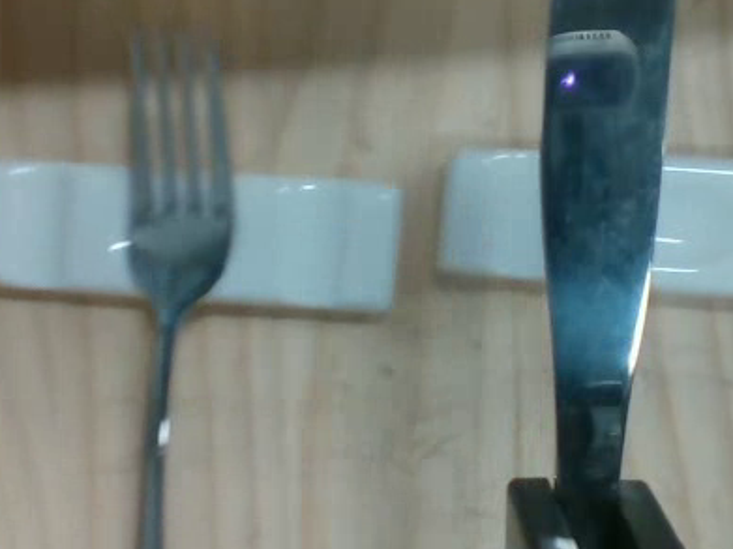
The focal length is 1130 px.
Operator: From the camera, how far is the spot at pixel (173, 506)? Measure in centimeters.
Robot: 32.1
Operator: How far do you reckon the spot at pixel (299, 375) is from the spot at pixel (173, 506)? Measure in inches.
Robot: 2.1
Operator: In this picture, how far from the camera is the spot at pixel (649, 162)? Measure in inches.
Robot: 6.6
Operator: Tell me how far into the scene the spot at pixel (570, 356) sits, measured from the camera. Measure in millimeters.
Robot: 172
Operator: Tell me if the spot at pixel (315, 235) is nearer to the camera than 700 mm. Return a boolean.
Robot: True
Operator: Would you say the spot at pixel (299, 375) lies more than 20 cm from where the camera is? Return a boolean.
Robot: True
